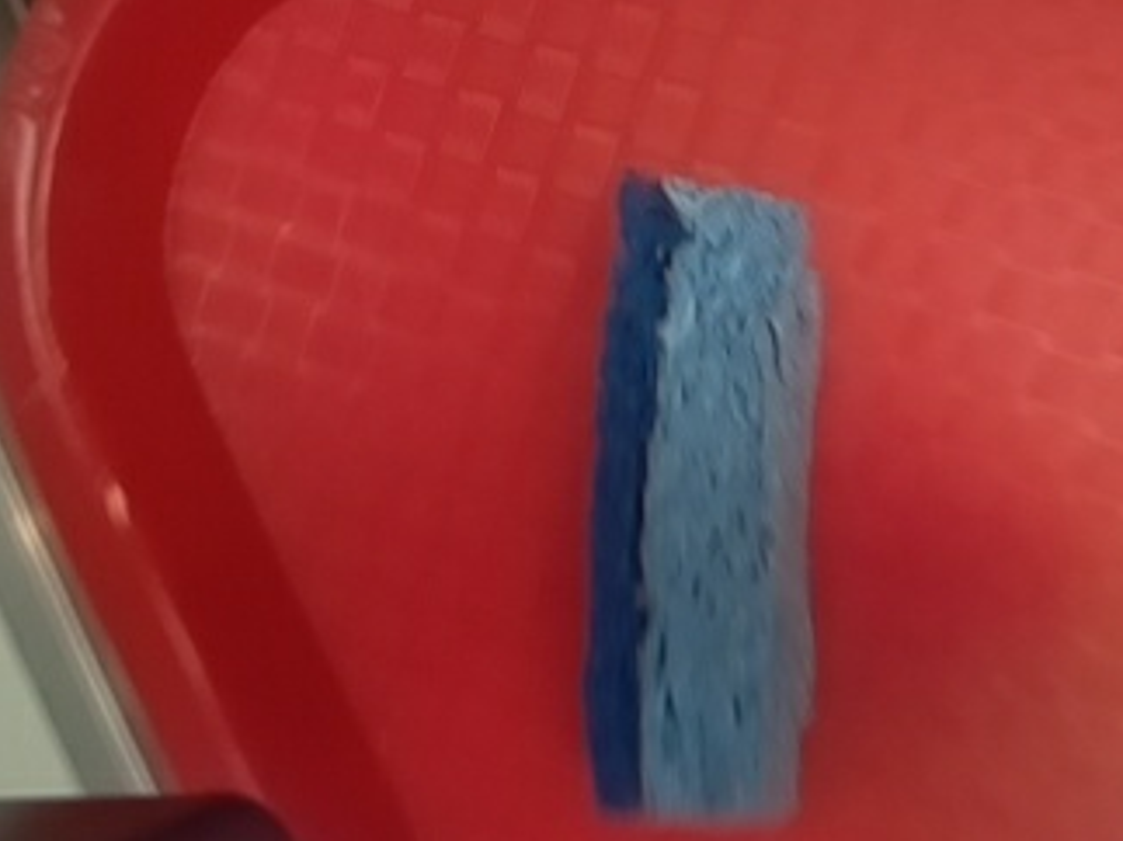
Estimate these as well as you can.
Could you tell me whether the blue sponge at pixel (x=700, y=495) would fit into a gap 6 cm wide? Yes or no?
Yes

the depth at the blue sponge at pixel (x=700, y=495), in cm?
11.9 cm

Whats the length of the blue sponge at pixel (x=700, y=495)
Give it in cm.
6.5 cm

